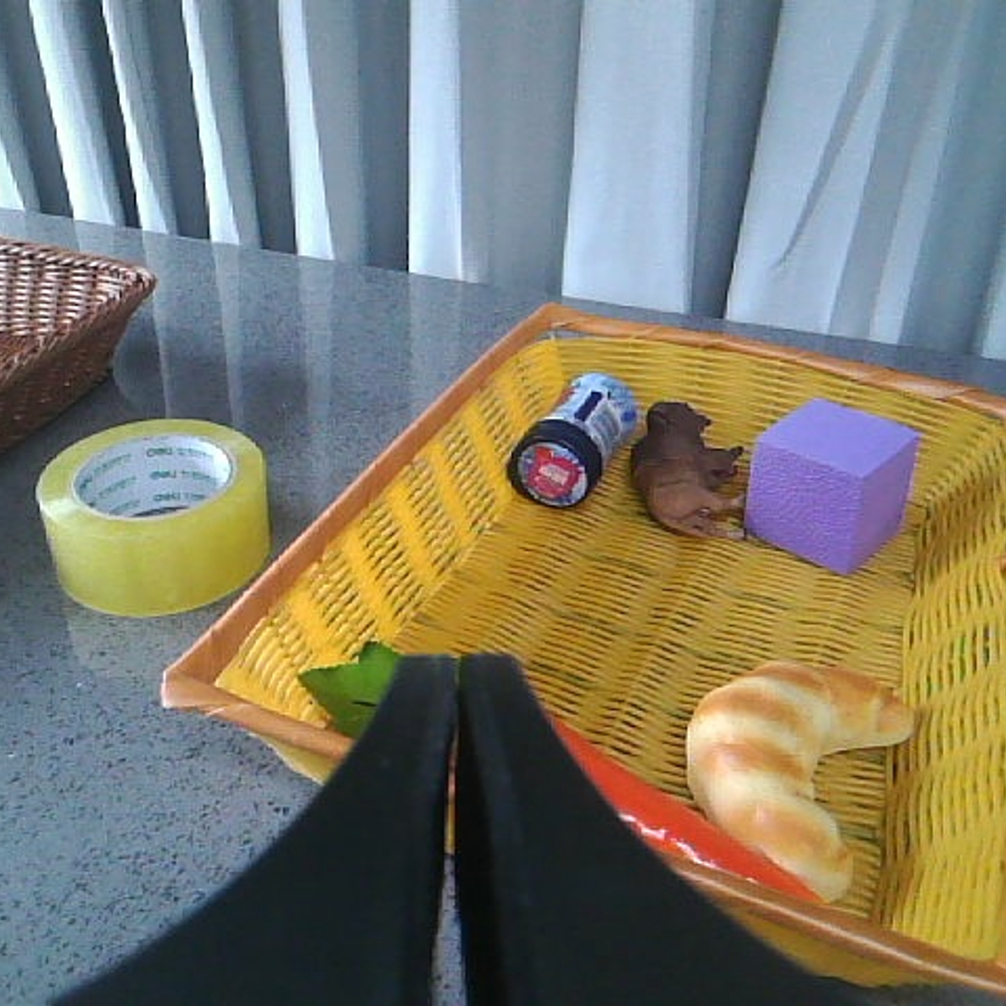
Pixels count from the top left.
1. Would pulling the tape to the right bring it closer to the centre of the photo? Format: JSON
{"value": "yes"}
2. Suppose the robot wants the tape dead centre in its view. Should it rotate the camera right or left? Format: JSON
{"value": "left"}
